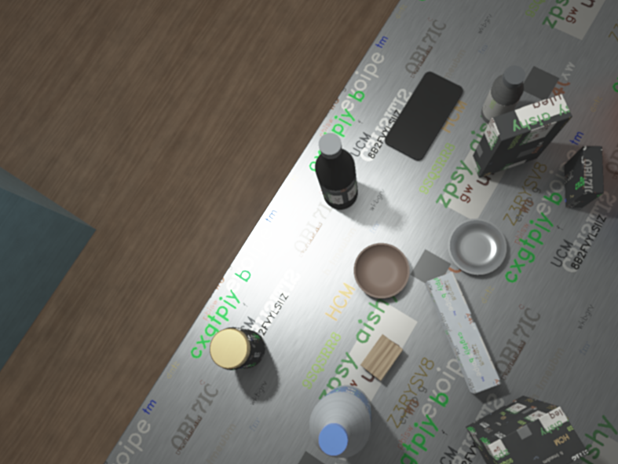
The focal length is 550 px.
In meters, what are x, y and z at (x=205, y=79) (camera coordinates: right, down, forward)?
(-0.351, -0.516, 1.875)

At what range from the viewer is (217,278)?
1726 millimetres

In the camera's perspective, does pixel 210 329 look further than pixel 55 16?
No

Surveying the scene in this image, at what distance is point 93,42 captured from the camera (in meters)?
1.955

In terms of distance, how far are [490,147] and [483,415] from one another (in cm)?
40.4

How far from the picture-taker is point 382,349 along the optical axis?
0.857 m

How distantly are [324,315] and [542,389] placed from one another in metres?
0.350

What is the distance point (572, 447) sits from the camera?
66.4 centimetres

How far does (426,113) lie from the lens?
94.7 centimetres

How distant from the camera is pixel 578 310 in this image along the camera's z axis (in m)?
0.861

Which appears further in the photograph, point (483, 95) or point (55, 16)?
point (55, 16)

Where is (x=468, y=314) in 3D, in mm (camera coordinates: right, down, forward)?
(241, 125, 840)

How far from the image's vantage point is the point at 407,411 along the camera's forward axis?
859 millimetres

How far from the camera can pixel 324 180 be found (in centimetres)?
79.9

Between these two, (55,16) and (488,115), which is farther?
(55,16)

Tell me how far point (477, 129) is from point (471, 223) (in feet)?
0.550

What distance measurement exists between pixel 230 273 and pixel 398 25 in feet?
1.746

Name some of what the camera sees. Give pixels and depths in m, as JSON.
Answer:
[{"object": "box", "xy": [520, 135], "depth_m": 0.761}, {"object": "bowl", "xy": [381, 270], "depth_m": 0.905}, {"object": "bottle", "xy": [341, 421], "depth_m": 0.619}]
